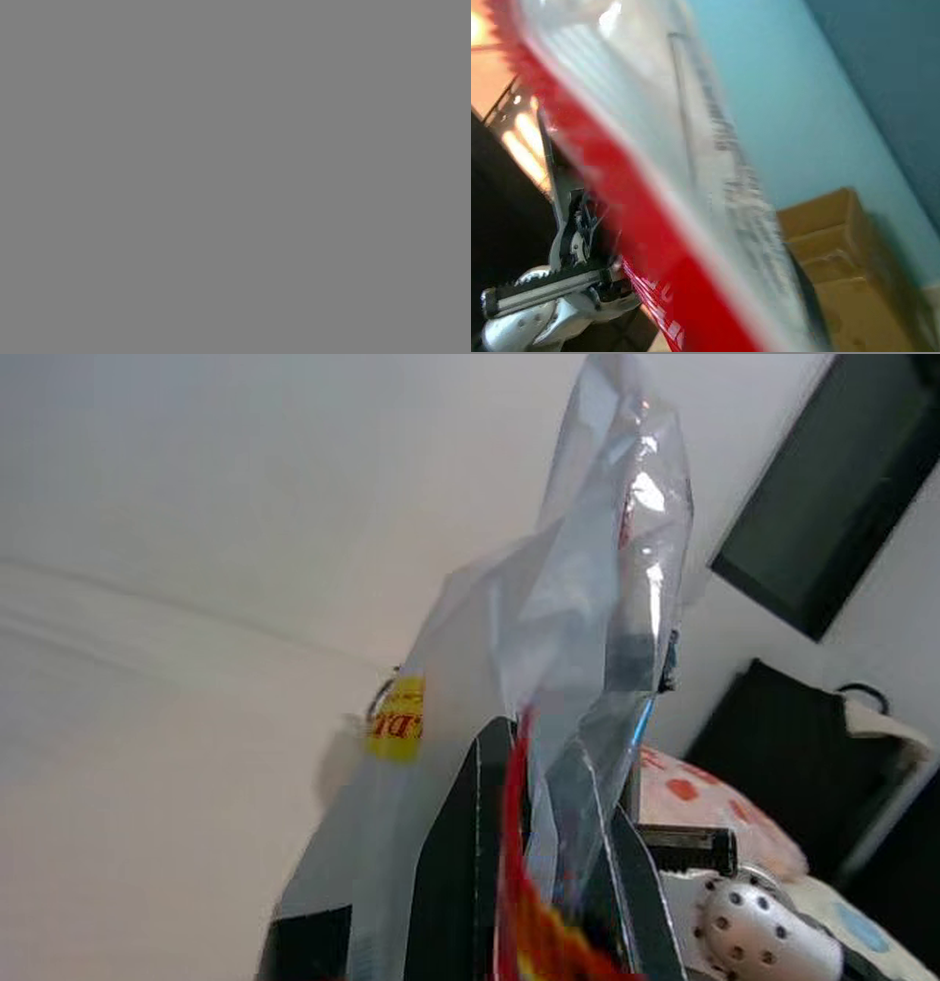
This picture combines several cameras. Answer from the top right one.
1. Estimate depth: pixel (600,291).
8.2 inches.
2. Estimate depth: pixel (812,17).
29.6 inches.
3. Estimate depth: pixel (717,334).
4.4 inches.
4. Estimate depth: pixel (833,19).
25.3 inches.
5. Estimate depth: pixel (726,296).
4.3 inches.
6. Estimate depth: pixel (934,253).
33.5 inches.
